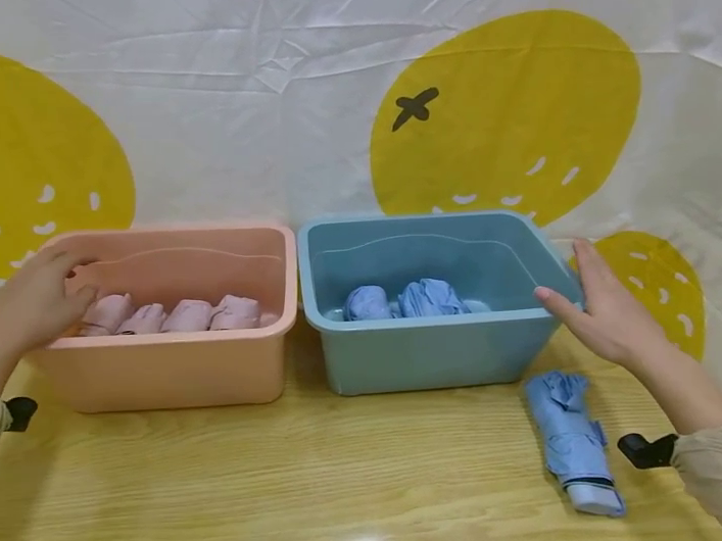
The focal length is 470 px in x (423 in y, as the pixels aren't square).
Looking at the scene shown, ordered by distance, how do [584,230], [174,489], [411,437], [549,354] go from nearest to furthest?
[174,489]
[411,437]
[549,354]
[584,230]

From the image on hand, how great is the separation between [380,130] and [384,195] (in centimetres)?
10.1

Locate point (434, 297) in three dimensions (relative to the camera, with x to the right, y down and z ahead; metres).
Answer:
(0.103, 0.043, 0.678)

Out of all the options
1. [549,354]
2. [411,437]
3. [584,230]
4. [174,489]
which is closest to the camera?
[174,489]

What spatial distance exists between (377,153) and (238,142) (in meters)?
0.169

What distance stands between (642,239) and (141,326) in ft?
2.408

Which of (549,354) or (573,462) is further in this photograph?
(549,354)

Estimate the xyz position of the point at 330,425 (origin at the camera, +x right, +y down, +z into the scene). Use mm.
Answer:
(-39, 217, 582)

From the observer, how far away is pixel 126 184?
579 mm

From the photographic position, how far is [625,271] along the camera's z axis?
30.28 inches

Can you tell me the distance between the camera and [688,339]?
26.55 inches

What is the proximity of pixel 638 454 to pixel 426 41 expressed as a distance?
507mm

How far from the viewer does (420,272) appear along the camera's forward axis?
0.729 metres

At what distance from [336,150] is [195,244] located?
0.258 meters

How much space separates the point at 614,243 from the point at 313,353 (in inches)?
19.80

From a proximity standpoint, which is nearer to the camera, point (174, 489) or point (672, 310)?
point (174, 489)

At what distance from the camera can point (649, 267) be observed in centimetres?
72.6

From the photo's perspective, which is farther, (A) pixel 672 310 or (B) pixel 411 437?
(A) pixel 672 310

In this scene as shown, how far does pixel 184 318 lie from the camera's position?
2.174 ft

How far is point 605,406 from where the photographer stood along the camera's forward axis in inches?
24.68

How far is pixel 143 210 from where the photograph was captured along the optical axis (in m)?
0.606

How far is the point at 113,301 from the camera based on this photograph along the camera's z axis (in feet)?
2.154

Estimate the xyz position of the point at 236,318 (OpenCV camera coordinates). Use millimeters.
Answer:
(-172, 74, 639)
